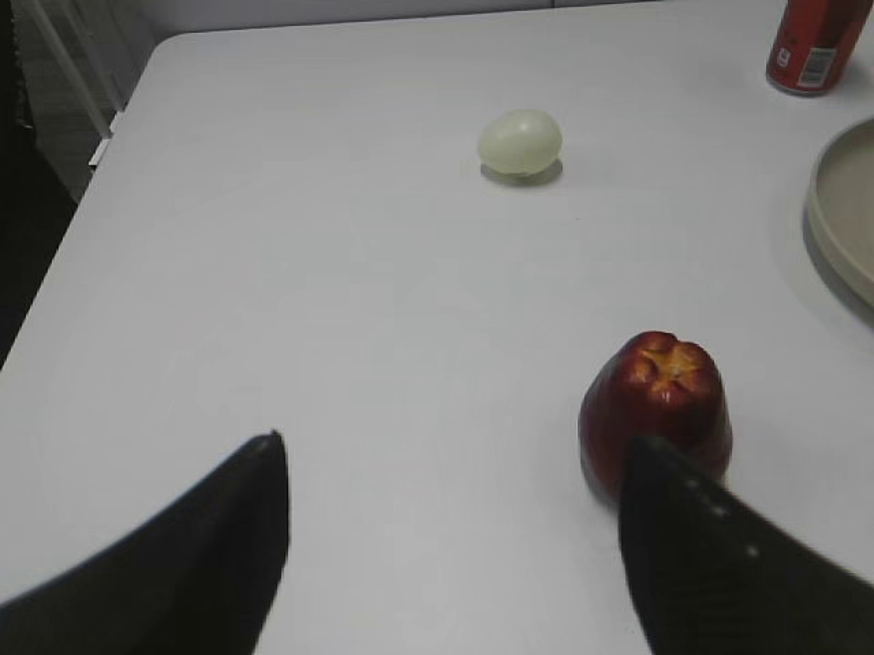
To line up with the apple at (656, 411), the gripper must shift right.
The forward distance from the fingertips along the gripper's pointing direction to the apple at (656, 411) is 14.7 centimeters.
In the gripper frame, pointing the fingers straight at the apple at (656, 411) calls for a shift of 8.9 centimeters right and 7.0 centimeters down.
